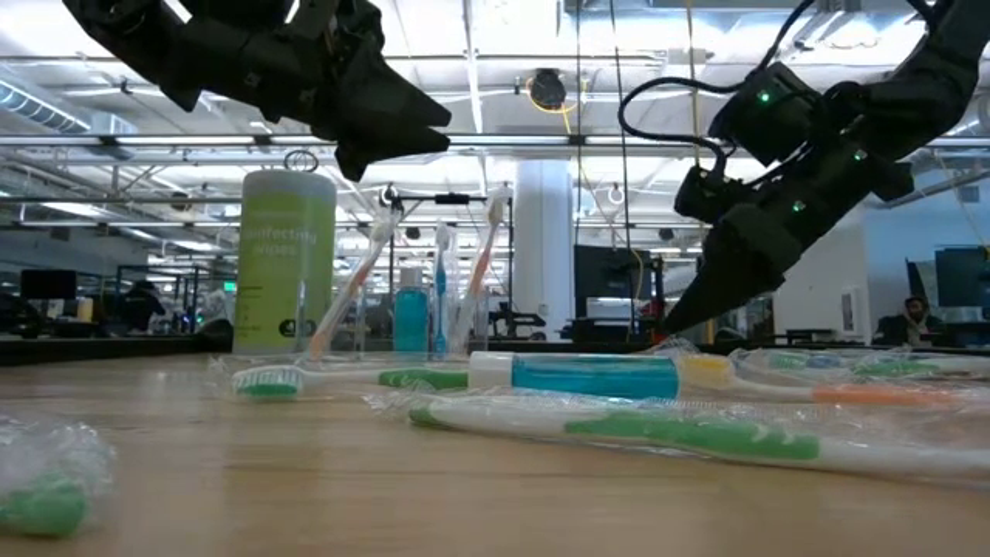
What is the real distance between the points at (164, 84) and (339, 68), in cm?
14.2
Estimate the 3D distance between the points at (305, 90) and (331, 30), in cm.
5.7
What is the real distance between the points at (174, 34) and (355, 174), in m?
0.166
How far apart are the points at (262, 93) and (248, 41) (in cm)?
3.7
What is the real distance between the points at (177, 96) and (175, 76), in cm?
1.5
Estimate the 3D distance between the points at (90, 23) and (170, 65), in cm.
5.8
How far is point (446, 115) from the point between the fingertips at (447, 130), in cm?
2.1
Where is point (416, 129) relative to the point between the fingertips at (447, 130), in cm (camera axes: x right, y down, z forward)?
-2.7, -0.7, 2.0
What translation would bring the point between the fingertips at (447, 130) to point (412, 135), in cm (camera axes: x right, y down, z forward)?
-3.0, -0.2, 1.8
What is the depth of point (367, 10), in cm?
38.6
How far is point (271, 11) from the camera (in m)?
0.395
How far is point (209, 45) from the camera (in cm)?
36.4
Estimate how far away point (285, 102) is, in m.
0.373
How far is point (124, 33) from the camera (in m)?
0.366
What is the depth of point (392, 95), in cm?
36.0
